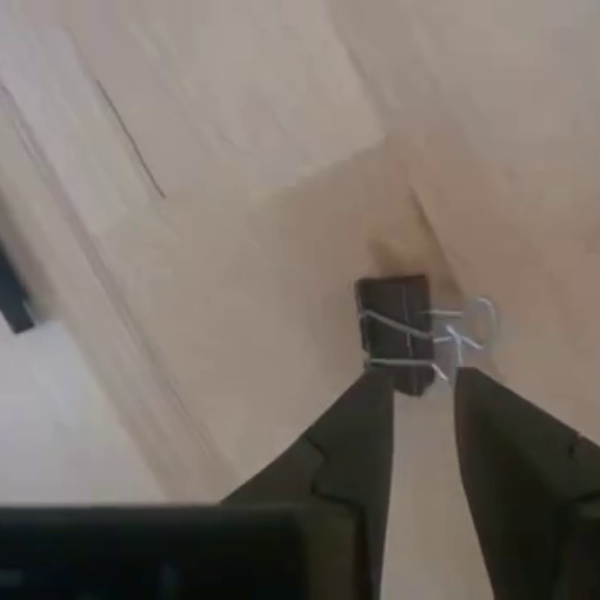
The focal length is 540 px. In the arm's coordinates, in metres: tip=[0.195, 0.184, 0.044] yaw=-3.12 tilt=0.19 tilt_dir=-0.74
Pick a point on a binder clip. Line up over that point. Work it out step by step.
Binder clip: pixel (397, 335)
Going straight down, the gripper lands at: (441, 326)
Offset right in the image ≈ -0.012 m
Offset up in the image ≈ -0.002 m
Image right, in the arm's axes = (cos(yaw), sin(yaw)) = (cos(-3.12), sin(-3.12)) = (-1.000, -0.022)
Image up, in the arm's axes = (-sin(yaw), cos(yaw)) = (0.022, -1.000)
Move = offset right × image right + offset up × image up = -0.012 × (-1.000, -0.022) + (-0.002) × (0.022, -1.000) = (0.012, 0.002) m
Goal = tip + move = (0.195, 0.184) + (0.012, 0.002) = (0.207, 0.186) m
Length of the move = √(0.012² + 0.002²) = 0.012 m
Lined up before moving (within 0.02 m)? 0.012 < 0.02, so yes
